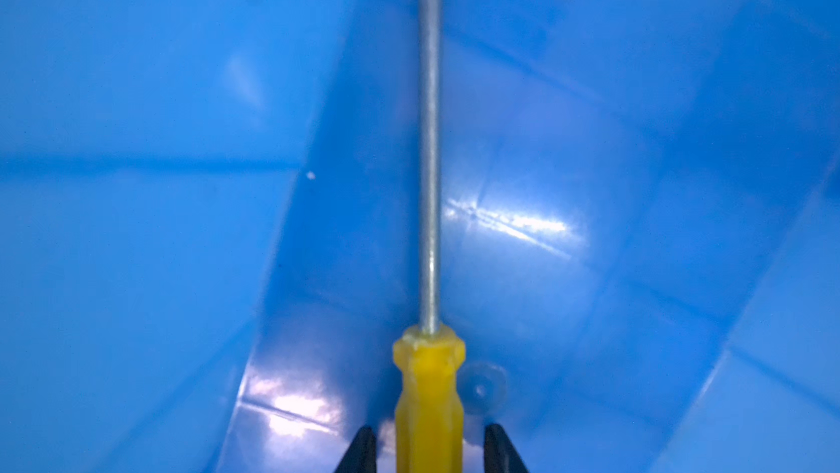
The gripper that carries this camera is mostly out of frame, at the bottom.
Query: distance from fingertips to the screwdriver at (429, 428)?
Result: ~2.1 cm
